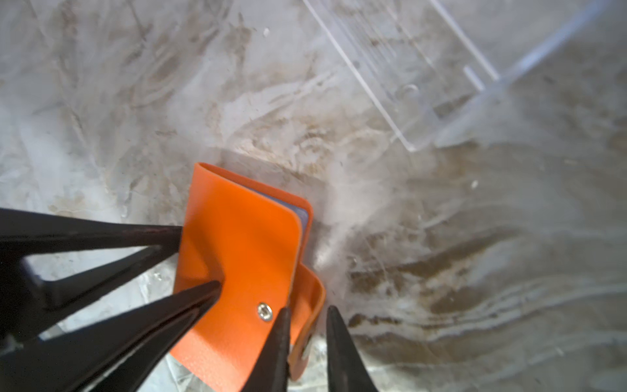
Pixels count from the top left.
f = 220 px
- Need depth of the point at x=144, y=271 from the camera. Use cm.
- Approx. 12.5cm
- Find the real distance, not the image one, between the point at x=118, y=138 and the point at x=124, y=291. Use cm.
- Approx. 10.6cm
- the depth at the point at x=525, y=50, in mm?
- Approx. 77mm
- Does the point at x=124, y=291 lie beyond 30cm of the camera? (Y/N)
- N
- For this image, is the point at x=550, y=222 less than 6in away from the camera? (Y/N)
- Y
